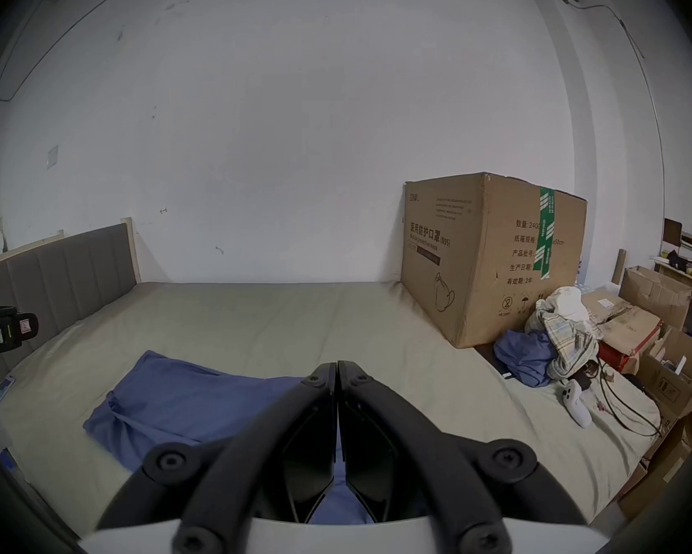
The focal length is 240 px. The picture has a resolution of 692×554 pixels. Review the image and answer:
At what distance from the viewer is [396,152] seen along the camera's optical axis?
100.9 cm

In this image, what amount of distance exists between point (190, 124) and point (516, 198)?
1.41m

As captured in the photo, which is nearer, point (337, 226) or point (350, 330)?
point (350, 330)

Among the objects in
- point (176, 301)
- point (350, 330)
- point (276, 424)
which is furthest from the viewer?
point (176, 301)

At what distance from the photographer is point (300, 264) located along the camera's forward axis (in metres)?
1.15

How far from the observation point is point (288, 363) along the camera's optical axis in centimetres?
57.3

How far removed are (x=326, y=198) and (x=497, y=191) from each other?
0.75 meters

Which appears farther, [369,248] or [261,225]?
[369,248]

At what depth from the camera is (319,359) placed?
1.966 feet

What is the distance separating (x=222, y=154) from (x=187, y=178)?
0.755 feet

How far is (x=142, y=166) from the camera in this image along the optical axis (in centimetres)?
87.7

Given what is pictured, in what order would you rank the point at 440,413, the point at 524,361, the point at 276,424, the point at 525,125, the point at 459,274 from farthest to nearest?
the point at 525,125 > the point at 459,274 > the point at 524,361 > the point at 440,413 > the point at 276,424

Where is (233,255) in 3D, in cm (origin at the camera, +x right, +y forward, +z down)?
(-56.6, 109.8, -10.1)

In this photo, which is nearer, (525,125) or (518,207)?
(518,207)

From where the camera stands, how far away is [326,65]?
2.726ft

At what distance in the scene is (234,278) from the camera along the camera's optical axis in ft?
3.72

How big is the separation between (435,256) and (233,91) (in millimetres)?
1198

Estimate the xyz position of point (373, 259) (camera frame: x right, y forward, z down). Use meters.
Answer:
(0.138, 1.174, -0.089)

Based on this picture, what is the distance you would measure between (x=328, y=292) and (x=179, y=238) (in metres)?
0.84

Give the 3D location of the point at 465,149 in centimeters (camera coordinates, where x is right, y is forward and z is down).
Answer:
(63.0, 101.9, -65.7)

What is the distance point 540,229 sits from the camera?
21.08 inches

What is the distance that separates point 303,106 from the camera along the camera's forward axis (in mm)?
898

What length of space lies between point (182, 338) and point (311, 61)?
1302 millimetres
